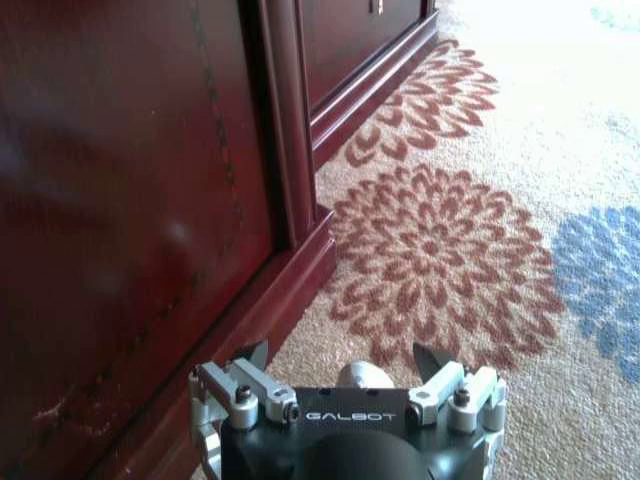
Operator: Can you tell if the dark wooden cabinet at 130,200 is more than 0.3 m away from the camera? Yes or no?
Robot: no
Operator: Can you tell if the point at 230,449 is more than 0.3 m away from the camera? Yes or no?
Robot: no
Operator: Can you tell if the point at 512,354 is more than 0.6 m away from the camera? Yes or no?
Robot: no
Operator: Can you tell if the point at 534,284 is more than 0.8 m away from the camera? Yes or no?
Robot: no
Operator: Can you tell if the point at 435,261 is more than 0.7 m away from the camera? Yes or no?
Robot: no
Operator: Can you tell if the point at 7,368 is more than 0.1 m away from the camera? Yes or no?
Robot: yes
